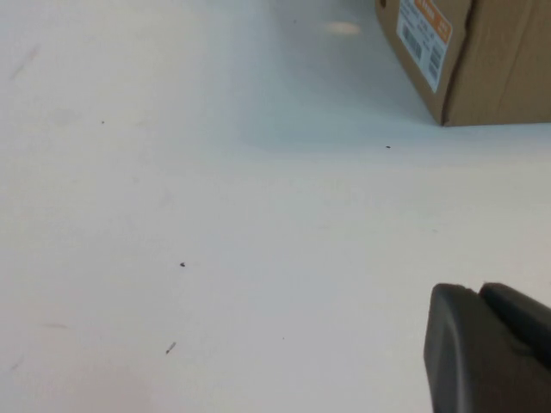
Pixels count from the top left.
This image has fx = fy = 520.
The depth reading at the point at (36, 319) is 0.261 m.
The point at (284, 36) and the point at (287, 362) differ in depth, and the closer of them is the point at (287, 362).
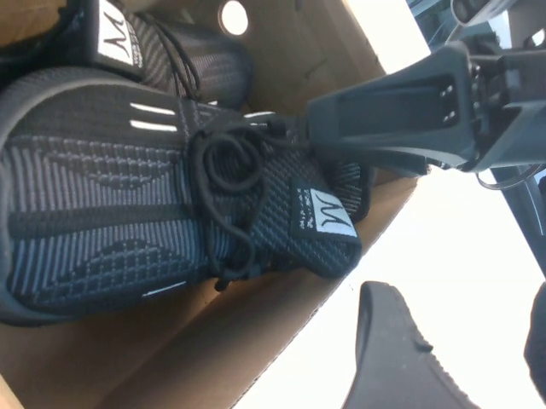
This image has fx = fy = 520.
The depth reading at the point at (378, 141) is 0.248 m.
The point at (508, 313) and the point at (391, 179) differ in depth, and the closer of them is the point at (391, 179).
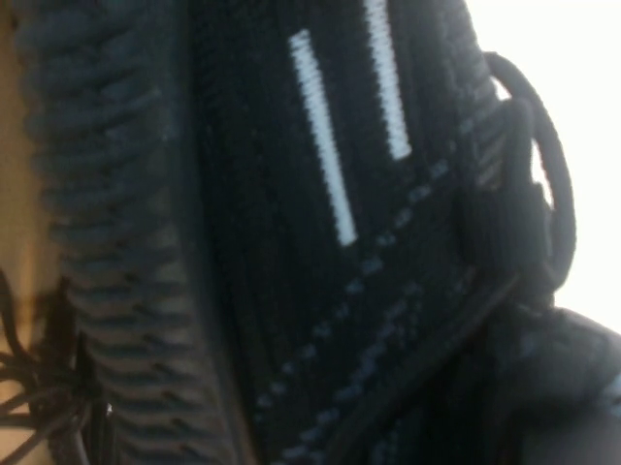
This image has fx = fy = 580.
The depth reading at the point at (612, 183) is 0.397 m.
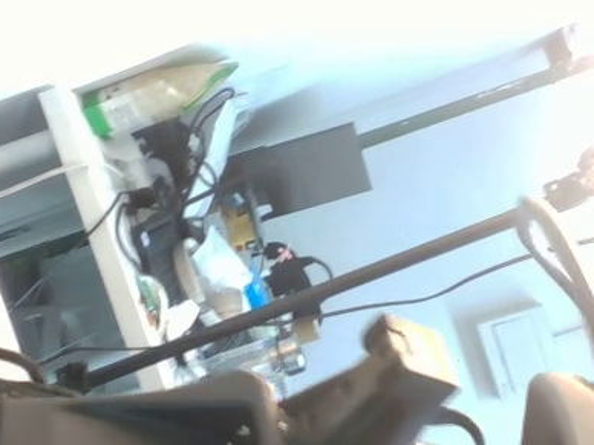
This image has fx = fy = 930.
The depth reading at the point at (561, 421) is 0.099 m.
